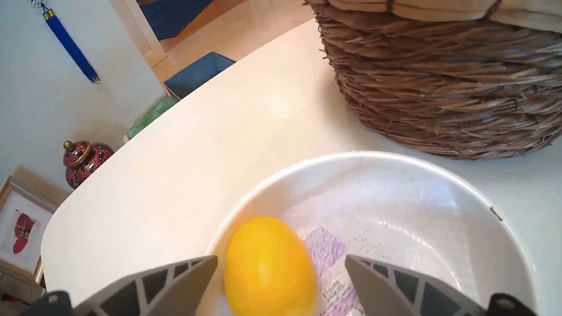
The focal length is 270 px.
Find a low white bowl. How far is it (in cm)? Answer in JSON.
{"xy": [503, 236], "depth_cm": 10.1}
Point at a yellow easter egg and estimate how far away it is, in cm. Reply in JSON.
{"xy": [269, 279], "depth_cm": 10.7}
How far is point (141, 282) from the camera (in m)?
0.084
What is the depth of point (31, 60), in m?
0.837
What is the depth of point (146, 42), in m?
2.242
